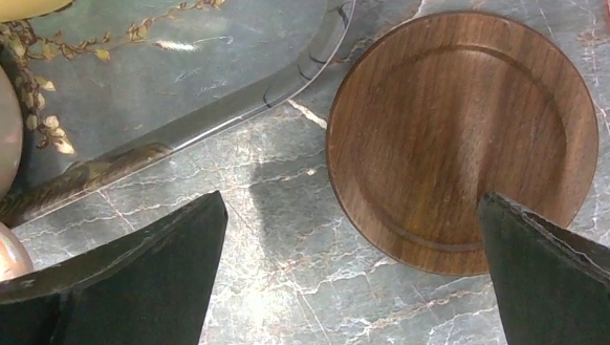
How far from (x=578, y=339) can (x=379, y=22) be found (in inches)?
4.38

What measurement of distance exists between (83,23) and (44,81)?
0.089 ft

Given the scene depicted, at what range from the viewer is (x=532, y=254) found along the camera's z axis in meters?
0.100

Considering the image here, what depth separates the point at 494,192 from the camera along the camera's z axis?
140 mm

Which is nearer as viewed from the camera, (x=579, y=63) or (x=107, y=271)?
(x=107, y=271)

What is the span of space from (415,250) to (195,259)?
75mm

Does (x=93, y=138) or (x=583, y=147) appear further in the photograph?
(x=93, y=138)

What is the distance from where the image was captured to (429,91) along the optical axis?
0.148 metres

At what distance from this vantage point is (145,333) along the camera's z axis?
99 mm

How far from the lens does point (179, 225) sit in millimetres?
116

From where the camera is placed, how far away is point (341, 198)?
0.158m

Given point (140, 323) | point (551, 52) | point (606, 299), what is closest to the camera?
point (606, 299)

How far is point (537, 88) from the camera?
0.139 m

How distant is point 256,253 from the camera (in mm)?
178

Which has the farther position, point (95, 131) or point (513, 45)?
point (95, 131)

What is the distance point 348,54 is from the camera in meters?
0.156

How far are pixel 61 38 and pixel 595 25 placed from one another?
186 mm

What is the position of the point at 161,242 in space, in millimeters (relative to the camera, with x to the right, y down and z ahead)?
(-31, 15, 106)

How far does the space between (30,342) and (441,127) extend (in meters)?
0.124

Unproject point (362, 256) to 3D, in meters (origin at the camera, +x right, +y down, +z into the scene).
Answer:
(0.022, 0.031, 0.168)

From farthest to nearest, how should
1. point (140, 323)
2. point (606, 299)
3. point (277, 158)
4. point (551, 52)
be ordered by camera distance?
point (277, 158) → point (551, 52) → point (140, 323) → point (606, 299)

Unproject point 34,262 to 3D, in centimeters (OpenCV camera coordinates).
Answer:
(-11.1, 3.7, 20.2)

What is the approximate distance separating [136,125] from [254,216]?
5.5 centimetres
